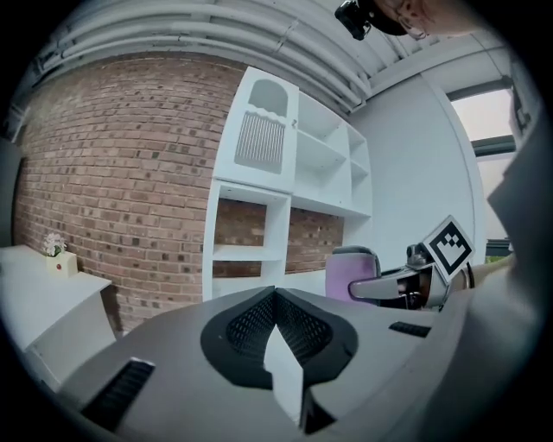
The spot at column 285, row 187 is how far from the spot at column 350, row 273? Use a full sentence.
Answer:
The distance separating the spot at column 350, row 273 and the spot at column 285, row 187 is roughly 380 mm.
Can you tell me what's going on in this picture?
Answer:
A fisheye view from a gripper shows a room with a brick wall, a white shelving unit, a small pot of flowers on a white surface at the left, and another gripper-like device with a black-and-white square marker near a purple object.
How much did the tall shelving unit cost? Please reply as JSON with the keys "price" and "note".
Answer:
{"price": null, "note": "The photo doesn't show what the shelving unit cost."}
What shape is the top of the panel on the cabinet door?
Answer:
The top of the door's panel is arched.
